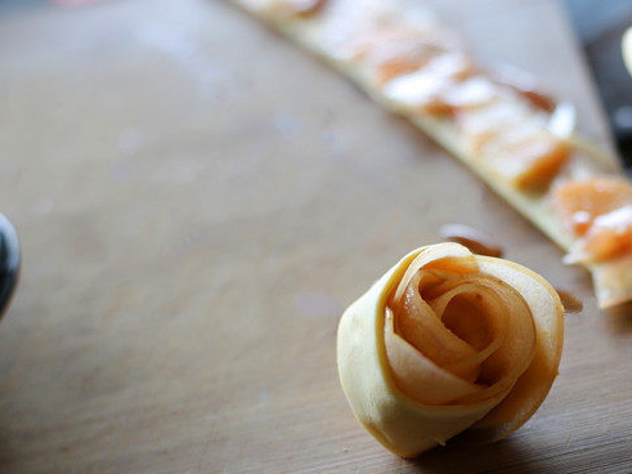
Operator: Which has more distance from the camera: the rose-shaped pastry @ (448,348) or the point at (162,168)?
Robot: the point at (162,168)
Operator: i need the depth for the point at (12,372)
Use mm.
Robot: 407 mm
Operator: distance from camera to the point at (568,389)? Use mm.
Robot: 363 mm
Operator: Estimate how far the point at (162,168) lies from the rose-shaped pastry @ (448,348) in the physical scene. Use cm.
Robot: 18.2 cm
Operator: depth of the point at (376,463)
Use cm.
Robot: 35.5 cm
